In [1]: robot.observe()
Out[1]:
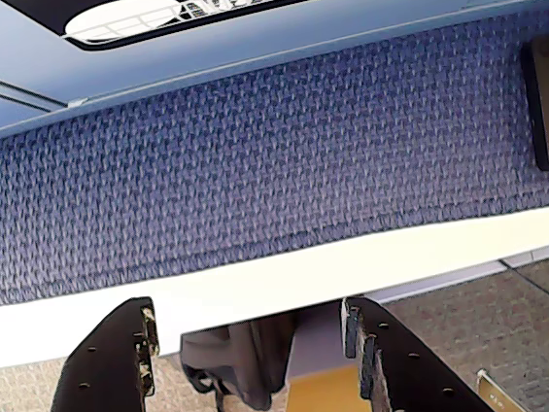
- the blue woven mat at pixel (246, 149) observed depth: 34.6 cm
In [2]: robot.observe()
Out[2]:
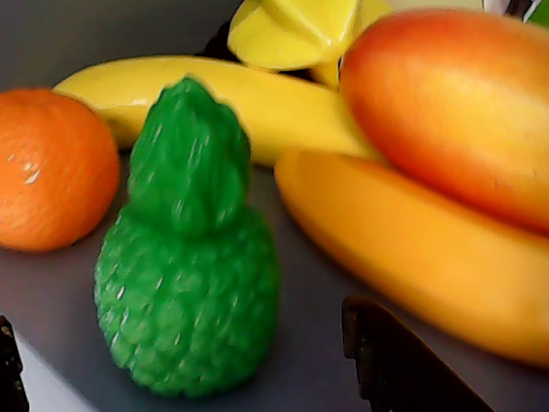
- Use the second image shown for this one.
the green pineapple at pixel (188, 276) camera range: 12.1 cm
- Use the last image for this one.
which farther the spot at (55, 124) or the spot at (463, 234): the spot at (55, 124)
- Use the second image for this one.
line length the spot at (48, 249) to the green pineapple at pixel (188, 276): 8.6 cm
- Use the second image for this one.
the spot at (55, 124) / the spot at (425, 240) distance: 10.7 cm
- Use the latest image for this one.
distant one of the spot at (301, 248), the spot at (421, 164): the spot at (301, 248)
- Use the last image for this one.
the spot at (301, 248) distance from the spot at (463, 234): 5.8 cm
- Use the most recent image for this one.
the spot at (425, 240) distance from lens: 15.8 cm
